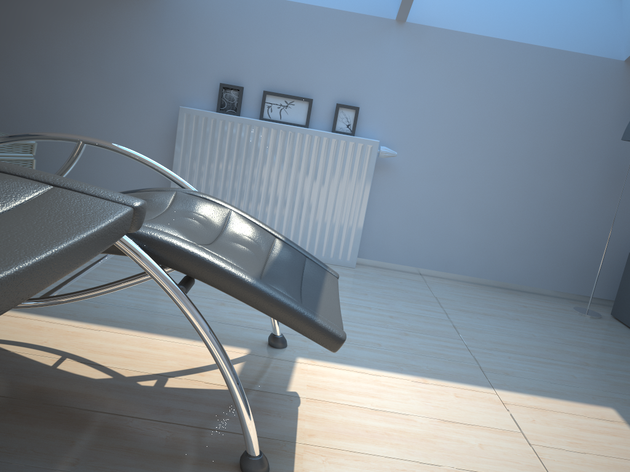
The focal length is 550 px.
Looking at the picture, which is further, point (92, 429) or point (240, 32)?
point (240, 32)

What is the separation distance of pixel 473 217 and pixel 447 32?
1.14 meters

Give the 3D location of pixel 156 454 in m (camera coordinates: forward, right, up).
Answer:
(1.35, -0.39, -0.54)

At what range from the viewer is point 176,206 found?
1.74 m

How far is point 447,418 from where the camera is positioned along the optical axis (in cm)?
177

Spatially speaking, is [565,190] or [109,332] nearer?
[109,332]

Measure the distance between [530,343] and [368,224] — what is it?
1.25 m

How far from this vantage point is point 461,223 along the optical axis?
11.4 feet

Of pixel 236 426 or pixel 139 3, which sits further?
pixel 139 3

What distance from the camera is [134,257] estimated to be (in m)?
1.23

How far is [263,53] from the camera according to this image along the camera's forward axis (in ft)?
10.7

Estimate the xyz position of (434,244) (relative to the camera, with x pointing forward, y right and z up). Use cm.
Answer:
(350, 77, -5)

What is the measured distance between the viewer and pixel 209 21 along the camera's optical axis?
10.6 feet

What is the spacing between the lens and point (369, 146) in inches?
128

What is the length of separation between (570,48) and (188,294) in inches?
103

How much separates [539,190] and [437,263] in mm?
774

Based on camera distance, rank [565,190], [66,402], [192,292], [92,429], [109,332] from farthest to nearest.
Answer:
1. [565,190]
2. [192,292]
3. [109,332]
4. [66,402]
5. [92,429]

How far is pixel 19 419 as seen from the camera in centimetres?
140

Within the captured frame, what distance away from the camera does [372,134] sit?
3.36 m

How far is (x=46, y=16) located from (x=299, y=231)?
1.96 m

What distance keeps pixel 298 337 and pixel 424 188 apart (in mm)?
1595

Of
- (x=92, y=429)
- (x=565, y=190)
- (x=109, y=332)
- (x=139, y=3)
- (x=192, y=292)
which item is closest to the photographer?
(x=92, y=429)

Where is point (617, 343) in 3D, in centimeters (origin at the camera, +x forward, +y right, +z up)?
(283, 157, -56)
